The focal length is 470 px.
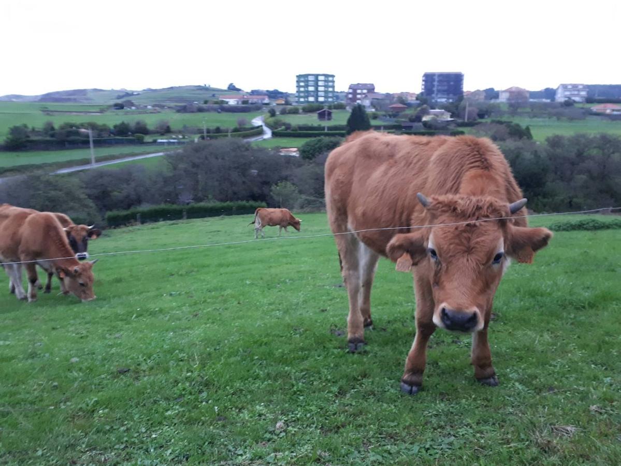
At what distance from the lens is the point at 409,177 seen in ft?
17.9

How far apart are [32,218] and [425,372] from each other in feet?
37.9

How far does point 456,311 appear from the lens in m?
3.81

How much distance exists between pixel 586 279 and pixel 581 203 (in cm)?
2401

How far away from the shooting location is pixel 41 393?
204 inches

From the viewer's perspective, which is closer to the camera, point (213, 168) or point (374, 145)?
point (374, 145)

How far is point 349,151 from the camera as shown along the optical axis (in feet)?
22.4

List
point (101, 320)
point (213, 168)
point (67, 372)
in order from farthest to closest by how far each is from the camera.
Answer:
point (213, 168) > point (101, 320) > point (67, 372)

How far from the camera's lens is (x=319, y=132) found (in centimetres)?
4966

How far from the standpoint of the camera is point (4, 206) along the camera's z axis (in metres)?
13.9

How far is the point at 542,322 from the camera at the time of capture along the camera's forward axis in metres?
6.51

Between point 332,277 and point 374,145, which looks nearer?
point 374,145

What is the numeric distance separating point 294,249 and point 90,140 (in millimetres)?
36655

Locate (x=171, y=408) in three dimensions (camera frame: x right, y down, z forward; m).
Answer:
(-1.38, 1.75, 4.69)

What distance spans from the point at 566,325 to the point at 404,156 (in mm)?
3208

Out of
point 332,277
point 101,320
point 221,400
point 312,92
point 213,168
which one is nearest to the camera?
point 221,400

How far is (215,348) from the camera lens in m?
6.25

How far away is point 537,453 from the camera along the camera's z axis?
361cm

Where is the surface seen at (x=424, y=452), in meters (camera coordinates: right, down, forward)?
(0.91, 1.75, 3.76)

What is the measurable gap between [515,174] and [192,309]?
24.8 meters

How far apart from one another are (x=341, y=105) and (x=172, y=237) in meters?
39.7

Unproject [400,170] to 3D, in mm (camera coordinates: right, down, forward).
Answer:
(1089, -760, 5676)
